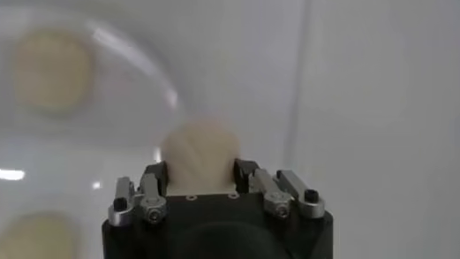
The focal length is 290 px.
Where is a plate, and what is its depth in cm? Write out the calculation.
Pixel: (52, 161)
Endpoints: (44, 6), (44, 209)
Size in pixels = 209 - 6 = 203 px
Physical size ≈ 20.8 cm
Depth = focal length · physical size / size in pixels = 290 · 20.8 / 203 = 29.7 cm
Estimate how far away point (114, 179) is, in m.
0.329
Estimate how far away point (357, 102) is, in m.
0.490
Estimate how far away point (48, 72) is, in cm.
30.2
